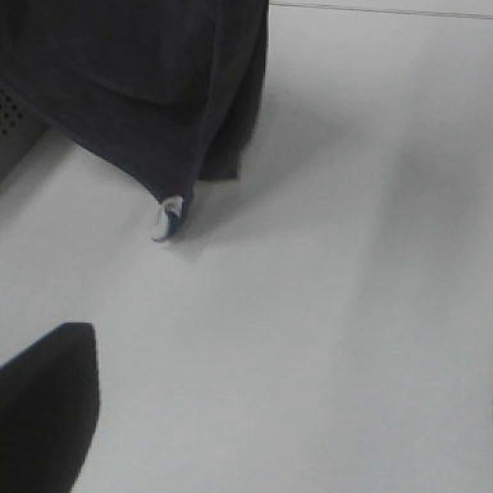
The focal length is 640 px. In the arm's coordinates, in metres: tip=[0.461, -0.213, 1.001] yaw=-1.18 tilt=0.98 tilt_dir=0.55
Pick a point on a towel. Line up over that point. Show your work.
Towel: pixel (142, 59)
Going straight down, the gripper lands: below the picture
Error right in the picture ~ -0.146 m
Error up in the picture ~ 0.301 m
Picture right, in the arm's axes = (cos(yaw), sin(yaw)) = (cos(-1.18), sin(-1.18)) = (0.381, -0.925)
Picture up, in the arm's axes = (-sin(yaw), cos(yaw)) = (0.925, 0.381)
Move = error right * picture right + error up * picture up = -0.146 * (0.381, -0.925) + 0.301 * (0.925, 0.381) = (0.223, 0.250) m
Target = tip + move = (0.461, -0.213) + (0.223, 0.250) = (0.684, 0.037) m
Distance to move = sqrt(0.223**2 + 0.250**2) = 0.335 m
Already lined up (within 0.02 m)? 0.335 >= 0.02, so no
